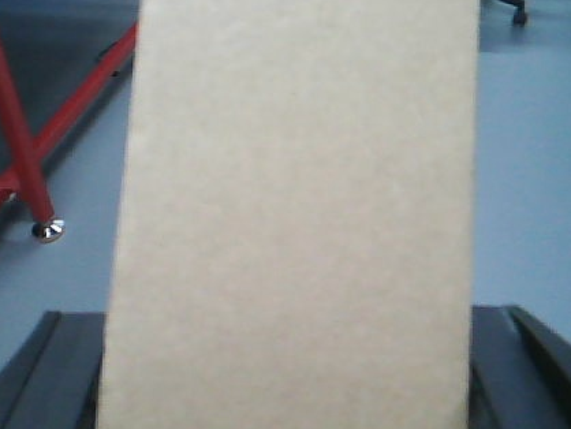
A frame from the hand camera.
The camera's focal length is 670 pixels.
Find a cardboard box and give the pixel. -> column 294, row 178
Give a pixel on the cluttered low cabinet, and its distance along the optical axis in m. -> cluttered low cabinet not visible
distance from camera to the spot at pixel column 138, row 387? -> about 0.086 m
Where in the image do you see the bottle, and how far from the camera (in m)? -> can't see any bottle
